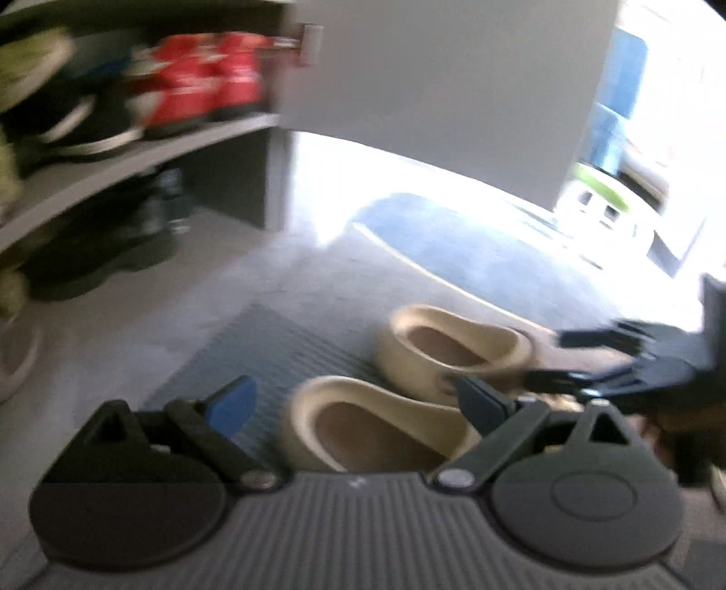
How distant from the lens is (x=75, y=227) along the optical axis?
336 mm

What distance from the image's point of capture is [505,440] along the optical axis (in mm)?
73

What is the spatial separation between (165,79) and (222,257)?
0.286m

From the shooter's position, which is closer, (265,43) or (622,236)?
(265,43)

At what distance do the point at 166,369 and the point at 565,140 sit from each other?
540mm

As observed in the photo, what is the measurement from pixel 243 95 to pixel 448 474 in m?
0.449

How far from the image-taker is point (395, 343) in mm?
337

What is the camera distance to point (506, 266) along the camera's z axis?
60.3 centimetres

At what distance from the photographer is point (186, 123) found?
293mm

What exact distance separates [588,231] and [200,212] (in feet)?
3.518

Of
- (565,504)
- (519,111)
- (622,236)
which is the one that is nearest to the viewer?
(565,504)

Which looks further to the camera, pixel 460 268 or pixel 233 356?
pixel 460 268

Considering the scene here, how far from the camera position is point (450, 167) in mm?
387

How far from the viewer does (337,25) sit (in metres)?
0.314

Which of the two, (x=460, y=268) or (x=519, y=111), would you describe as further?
(x=460, y=268)

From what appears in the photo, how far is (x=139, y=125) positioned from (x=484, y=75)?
389mm

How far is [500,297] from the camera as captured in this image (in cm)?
52.8

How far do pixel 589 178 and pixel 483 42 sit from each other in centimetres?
71.8

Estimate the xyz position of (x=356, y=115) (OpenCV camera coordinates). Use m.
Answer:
(-0.004, -0.243, 0.385)

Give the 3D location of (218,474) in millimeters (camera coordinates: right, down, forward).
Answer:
(-31, 37, 63)

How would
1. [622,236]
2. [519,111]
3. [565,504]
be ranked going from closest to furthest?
[565,504] < [519,111] < [622,236]

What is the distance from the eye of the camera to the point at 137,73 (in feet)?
0.760

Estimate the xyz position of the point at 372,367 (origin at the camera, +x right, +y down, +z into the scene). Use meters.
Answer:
(0.014, 0.071, 0.376)
